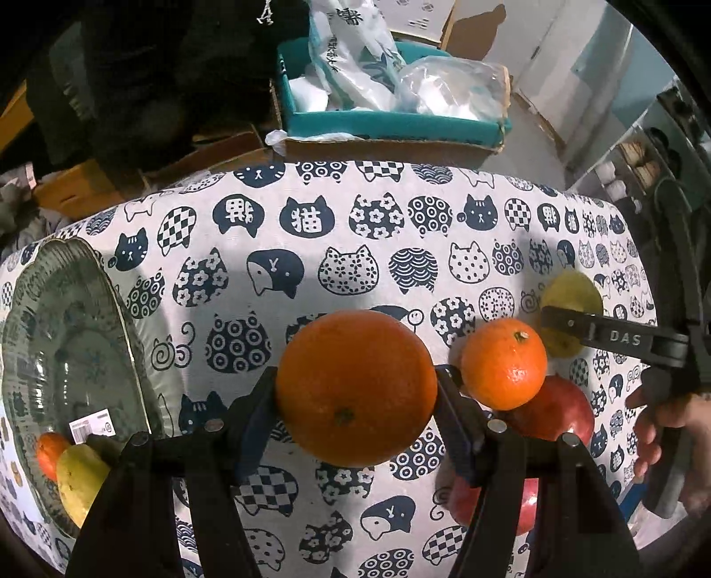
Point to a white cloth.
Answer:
[355, 231]

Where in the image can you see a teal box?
(391, 119)

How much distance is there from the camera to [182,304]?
14.8 centimetres

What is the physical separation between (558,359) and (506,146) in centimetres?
110.1

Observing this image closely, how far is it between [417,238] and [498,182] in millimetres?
119

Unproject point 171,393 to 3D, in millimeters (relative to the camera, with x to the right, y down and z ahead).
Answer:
(-113, 58, 134)

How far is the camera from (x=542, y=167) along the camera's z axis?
3.018 ft

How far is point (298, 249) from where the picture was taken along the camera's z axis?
18.1cm

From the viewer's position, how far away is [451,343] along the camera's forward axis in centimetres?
19.1

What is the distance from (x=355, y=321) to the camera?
3.94 inches

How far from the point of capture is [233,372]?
0.457 feet

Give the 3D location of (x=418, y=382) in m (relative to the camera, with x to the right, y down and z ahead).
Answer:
(0.023, 0.029, 0.091)

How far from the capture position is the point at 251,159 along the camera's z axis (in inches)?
18.63

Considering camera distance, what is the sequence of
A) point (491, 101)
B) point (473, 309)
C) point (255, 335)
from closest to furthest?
point (255, 335)
point (473, 309)
point (491, 101)

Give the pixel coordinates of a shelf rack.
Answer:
[630,169]

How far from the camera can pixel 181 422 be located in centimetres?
12.9

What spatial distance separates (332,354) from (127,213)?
21.6cm

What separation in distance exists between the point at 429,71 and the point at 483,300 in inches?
13.56

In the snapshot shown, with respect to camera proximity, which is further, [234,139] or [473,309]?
[234,139]

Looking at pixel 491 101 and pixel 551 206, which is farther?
pixel 491 101
